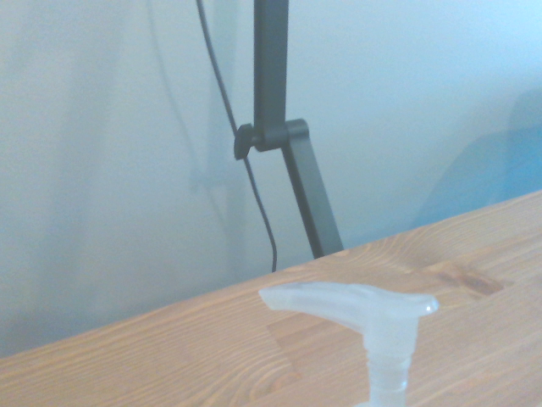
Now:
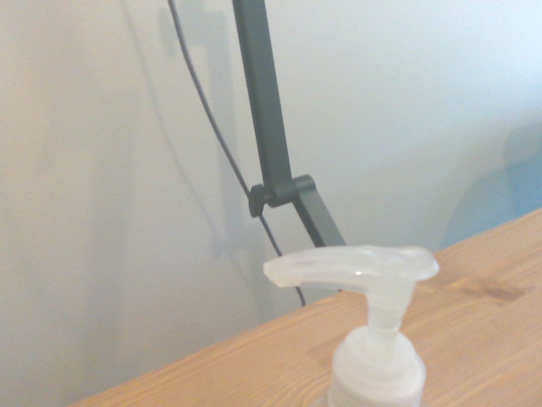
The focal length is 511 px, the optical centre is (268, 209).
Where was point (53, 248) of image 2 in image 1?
[17, 159]
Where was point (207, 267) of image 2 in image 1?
[183, 197]
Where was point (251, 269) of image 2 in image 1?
[228, 204]
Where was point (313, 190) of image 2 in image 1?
[306, 138]
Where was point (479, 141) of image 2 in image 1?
[488, 100]
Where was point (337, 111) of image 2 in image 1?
[344, 48]
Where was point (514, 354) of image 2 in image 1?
[480, 357]
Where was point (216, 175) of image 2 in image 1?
[203, 102]
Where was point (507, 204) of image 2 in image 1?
[501, 168]
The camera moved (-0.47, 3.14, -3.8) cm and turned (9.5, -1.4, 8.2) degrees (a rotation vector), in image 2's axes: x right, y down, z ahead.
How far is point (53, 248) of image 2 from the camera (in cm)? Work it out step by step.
In image 1: (17, 159)
Lens distortion: small
Corrected for the turn = (17, 159) rotated by (-9.5, 1.4, -8.2) degrees = (33, 279)
Disparity in y = 279 - 248 = 31 px
Pixels from centre = 279 - 209 = 70 px
Depth = (focal length * move down - pixels from centre * move ahead) / disparity = (511 * 3.14 - 70 * (-3.8)) / 31 = (1604.54 - (-266)) / 31 = 1870.54 / 31 = 60.3 cm
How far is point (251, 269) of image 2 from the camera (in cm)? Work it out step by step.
In image 1: (228, 204)
Lens distortion: small
Corrected for the turn = (228, 204) rotated by (-9.5, 1.4, -8.2) degrees = (246, 294)
Disparity in y = 294 - 269 = 25 px
Pixels from centre = 294 - 209 = 85 px
Depth = (focal length * move down - pixels from centre * move ahead) / disparity = (511 * 3.14 - 85 * (-3.8)) / 25 = (1604.54 - (-323)) / 25 = 1927.54 / 25 = 77.1 cm
